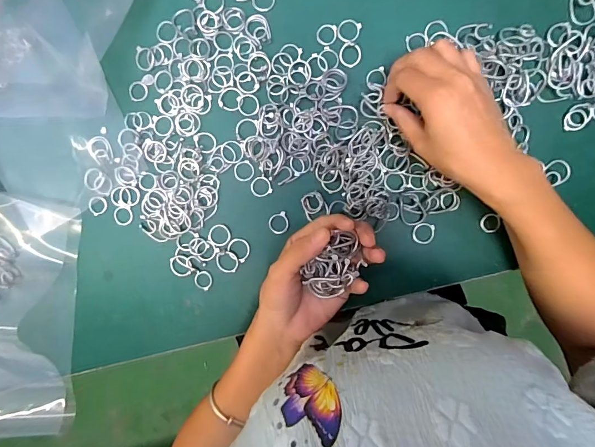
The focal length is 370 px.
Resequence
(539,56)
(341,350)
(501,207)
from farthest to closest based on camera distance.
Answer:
(539,56)
(501,207)
(341,350)

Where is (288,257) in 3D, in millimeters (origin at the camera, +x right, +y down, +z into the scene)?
(-7, 26, 285)

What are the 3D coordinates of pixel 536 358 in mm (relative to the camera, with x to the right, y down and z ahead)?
(146, 83, 236)

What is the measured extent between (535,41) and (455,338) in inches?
11.30

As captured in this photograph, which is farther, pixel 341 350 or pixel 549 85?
pixel 549 85

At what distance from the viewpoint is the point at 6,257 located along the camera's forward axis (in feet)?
1.233

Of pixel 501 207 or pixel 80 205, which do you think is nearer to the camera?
pixel 501 207

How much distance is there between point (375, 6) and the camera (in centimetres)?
35.1

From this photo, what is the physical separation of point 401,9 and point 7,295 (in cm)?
49.1

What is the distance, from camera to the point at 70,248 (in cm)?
37.3

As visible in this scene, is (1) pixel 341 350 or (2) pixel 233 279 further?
(2) pixel 233 279

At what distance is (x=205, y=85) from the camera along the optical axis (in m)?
0.357

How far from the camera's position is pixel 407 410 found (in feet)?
0.695

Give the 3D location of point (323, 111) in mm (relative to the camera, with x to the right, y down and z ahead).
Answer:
(24, -107, 359)

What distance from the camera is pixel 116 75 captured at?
1.161 feet

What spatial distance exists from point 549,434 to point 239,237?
0.276 m

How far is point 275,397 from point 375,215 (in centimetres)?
19.4

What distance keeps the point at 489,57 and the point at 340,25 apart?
138mm

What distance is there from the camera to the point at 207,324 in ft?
1.279

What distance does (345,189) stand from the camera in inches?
14.41

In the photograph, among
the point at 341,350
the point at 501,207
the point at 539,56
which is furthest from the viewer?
the point at 539,56

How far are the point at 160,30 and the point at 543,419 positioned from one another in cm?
41.3

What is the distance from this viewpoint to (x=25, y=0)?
33.6cm
